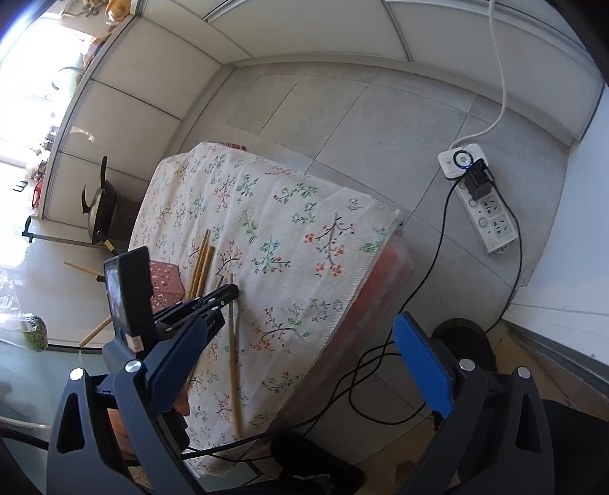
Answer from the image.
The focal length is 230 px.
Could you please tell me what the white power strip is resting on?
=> The grey tiled floor
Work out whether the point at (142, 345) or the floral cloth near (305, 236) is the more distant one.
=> The floral cloth near (305, 236)
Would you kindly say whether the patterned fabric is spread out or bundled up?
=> Spread out
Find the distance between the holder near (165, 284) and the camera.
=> ~341mm
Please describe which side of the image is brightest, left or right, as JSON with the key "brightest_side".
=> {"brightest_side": "left"}
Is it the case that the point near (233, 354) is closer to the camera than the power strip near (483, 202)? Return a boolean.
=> True
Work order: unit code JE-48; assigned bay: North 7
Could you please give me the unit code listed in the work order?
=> JE-48
